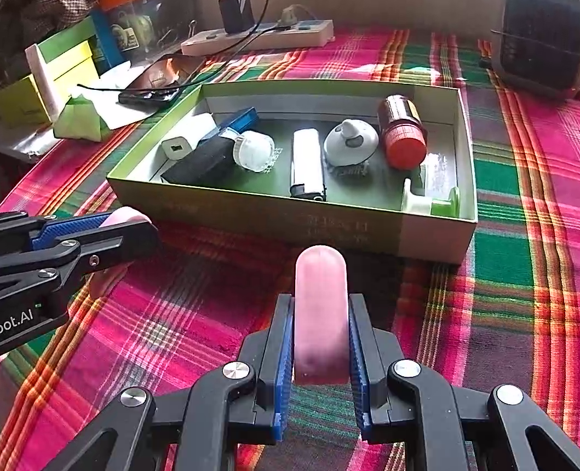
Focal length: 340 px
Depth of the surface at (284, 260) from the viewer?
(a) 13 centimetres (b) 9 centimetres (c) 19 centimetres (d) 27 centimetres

c

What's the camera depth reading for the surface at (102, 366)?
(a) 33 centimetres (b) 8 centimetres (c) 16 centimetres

c

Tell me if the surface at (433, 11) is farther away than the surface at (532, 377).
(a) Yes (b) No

a

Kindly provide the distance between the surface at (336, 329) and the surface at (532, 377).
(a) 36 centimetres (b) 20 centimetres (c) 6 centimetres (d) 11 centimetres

d

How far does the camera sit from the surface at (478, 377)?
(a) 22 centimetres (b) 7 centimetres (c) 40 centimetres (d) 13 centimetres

d

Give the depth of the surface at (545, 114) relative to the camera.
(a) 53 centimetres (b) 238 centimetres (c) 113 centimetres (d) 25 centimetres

d

